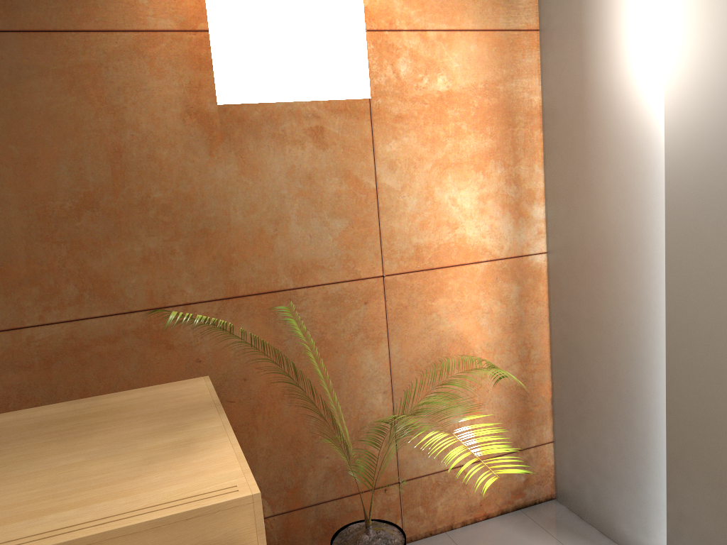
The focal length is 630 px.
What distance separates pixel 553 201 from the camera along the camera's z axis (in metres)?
2.77

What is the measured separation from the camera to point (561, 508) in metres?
2.98

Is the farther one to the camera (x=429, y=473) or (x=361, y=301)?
(x=429, y=473)

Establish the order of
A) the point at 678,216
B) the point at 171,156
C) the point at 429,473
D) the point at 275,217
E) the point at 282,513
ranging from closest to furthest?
1. the point at 678,216
2. the point at 171,156
3. the point at 275,217
4. the point at 282,513
5. the point at 429,473

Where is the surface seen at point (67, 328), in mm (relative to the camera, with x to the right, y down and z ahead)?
(-1035, 198, 2204)

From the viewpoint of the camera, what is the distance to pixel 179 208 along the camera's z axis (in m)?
2.29

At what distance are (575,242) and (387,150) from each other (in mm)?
889

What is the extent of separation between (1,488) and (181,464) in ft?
1.47

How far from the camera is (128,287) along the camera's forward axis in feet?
7.40

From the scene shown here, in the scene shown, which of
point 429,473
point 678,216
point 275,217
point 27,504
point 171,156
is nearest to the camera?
point 27,504

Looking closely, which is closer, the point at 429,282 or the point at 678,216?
the point at 678,216

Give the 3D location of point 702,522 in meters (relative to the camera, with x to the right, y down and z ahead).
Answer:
(1.12, 0.83, 2.09)

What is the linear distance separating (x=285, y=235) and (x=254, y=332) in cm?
39

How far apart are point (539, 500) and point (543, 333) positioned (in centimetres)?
82

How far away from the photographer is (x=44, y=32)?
6.79 feet

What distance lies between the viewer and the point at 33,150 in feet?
6.89

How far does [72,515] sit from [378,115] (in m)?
1.75

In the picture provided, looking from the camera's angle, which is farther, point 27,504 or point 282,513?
point 282,513

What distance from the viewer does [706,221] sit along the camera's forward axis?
6.30 feet

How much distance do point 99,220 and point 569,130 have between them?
187 cm

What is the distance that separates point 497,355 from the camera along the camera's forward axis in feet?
9.34

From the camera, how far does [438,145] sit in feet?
8.59

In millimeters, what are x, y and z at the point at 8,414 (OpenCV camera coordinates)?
(-1207, 484, 2142)
